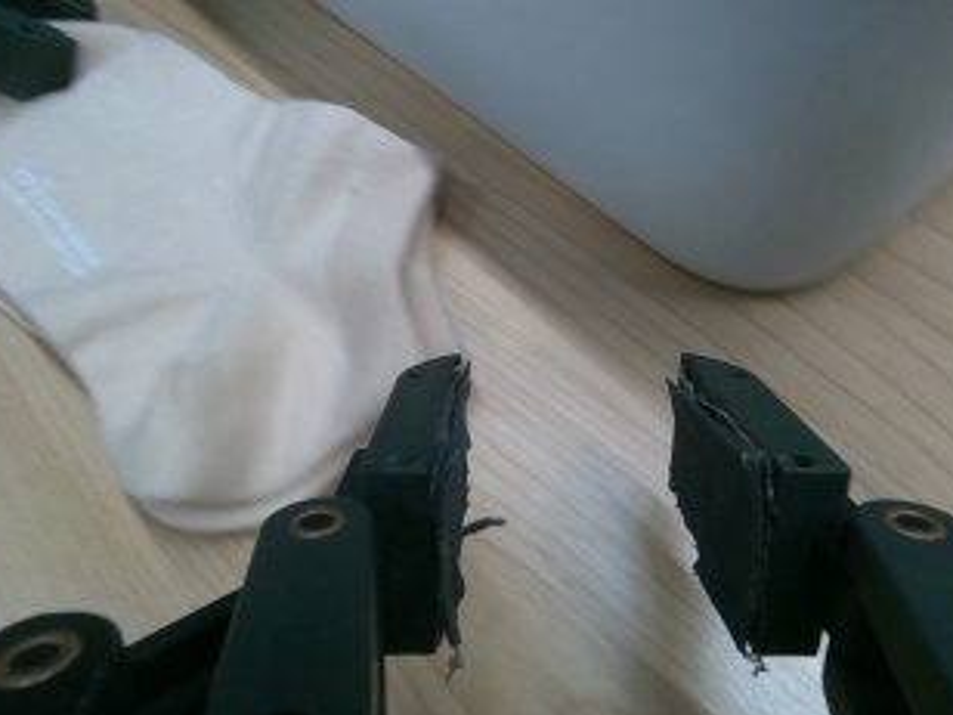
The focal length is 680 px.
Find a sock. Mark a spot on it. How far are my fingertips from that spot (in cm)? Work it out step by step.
Where the fingertips would meet: pixel (565, 410), depth ≈ 11.2 cm
Sock: pixel (215, 264), depth ≈ 15.4 cm
Forward = object depth − fingertip depth = 15.4 − 11.2 = 4.2 cm
Right of the fingertips ≈ -7.7 cm
Down from the fingertips ≈ -3.1 cm
Straight-line distance = √(forward² + right² + down²) = √(4.2² + (-7.7)² + (-3.1)²) = 9.3 cm
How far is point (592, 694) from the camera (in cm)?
11.2
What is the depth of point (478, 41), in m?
0.15
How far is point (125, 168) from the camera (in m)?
0.17
